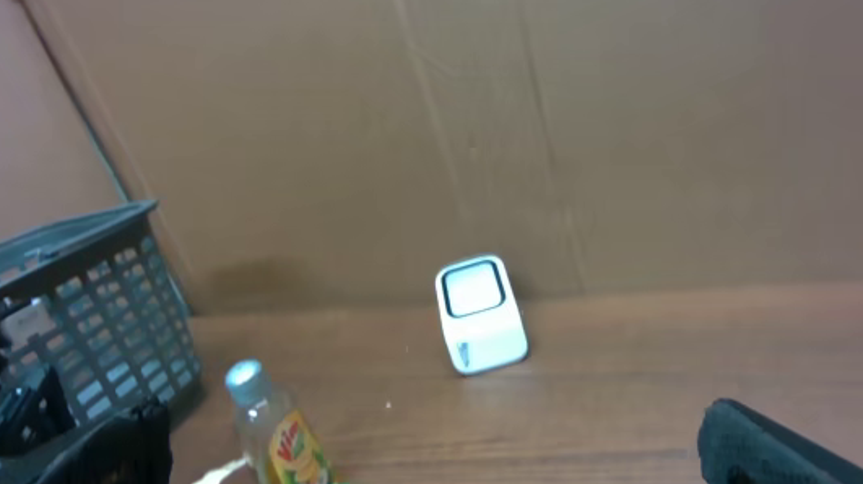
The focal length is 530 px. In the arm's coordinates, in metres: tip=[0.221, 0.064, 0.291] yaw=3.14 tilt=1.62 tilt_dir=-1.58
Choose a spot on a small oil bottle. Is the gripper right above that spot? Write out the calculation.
Small oil bottle: at (288, 462)
Going straight down, the gripper lands: below the picture
Gap right in the picture: about -0.210 m
Gap up in the picture: about 0.266 m
Picture right, in the arm's axes = (cos(yaw), sin(yaw)) = (cos(3.14), sin(3.14)) = (-1.000, 0.002)
Picture up, in the arm's axes = (-sin(yaw), cos(yaw)) = (-0.002, -1.000)
Move = gap right * picture right + gap up * picture up = -0.210 * (-1.000, 0.002) + 0.266 * (-0.002, -1.000) = (0.209, -0.266) m
Target = tip + move = (0.221, 0.064) + (0.209, -0.266) = (0.430, -0.202) m
Length of the move = sqrt(0.209^2 + (-0.266)^2) = 0.338 m
Lined up (within 0.02 m)? 0.338 >= 0.02, so no
